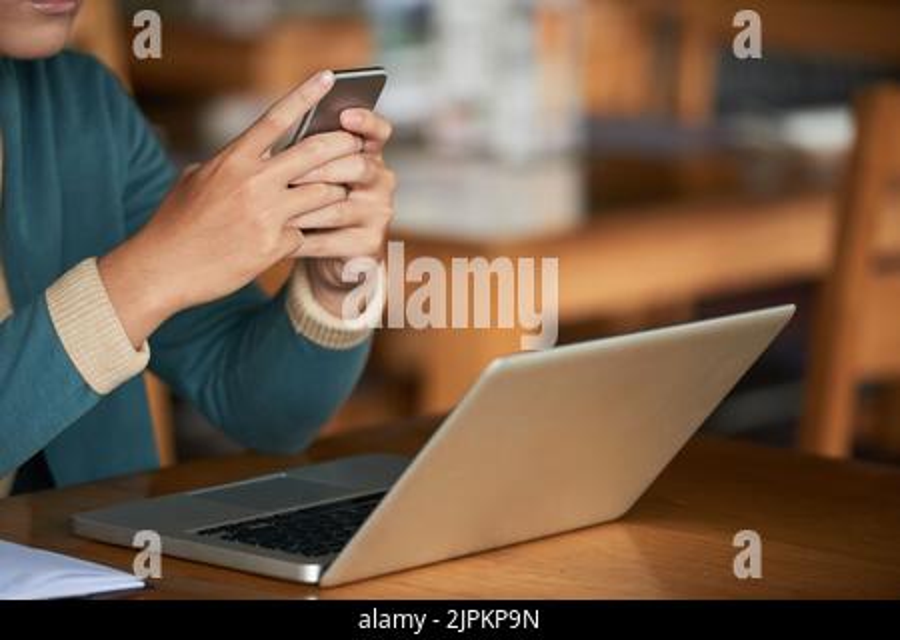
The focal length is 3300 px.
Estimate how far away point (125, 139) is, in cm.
248.5
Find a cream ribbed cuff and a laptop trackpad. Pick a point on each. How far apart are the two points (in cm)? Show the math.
Cream ribbed cuff: pixel (93, 329), depth ≈ 205.7 cm
Laptop trackpad: pixel (275, 493), depth ≈ 212.5 cm
Difference across the image ≈ 15.2 cm
Depth difference = 212.5 - 205.7 = 6.8 cm
Distance = √(difference across the image² + depth difference²) = √(15.2² + 6.8²) = 16.7 cm
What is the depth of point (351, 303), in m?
2.340
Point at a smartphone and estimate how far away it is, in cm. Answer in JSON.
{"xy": [341, 101], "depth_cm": 206.7}
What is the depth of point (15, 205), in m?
2.373
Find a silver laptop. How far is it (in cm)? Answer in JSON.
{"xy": [471, 463], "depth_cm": 191.2}
